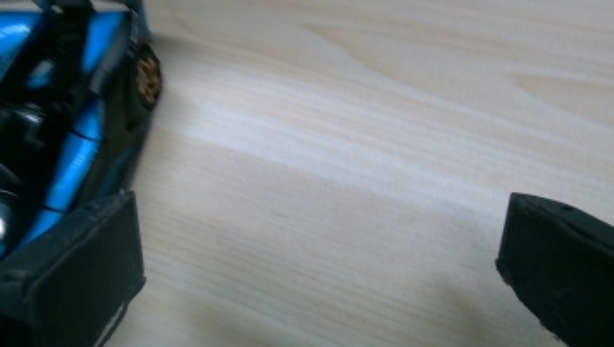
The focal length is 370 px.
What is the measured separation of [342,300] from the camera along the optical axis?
0.109 meters

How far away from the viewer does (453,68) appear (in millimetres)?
151

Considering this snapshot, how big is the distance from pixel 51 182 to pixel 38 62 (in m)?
0.045

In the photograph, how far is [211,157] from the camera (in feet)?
0.438

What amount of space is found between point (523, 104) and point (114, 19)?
0.494 feet

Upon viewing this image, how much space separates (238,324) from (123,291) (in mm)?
42

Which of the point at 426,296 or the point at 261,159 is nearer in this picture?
the point at 426,296

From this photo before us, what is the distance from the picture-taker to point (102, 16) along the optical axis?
12.6cm

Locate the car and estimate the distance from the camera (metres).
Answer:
[19, 135], 0.099 metres

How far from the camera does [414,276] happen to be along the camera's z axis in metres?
0.112

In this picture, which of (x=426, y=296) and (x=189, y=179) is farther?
(x=189, y=179)

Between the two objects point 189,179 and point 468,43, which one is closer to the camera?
point 189,179

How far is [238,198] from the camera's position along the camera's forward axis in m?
0.125

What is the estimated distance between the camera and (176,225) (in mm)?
121

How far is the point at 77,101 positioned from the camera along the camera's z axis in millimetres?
109

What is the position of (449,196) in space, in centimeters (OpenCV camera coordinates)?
(4.7, 0.8, 12.4)

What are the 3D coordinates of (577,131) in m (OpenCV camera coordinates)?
(0.095, -0.015, 0.135)
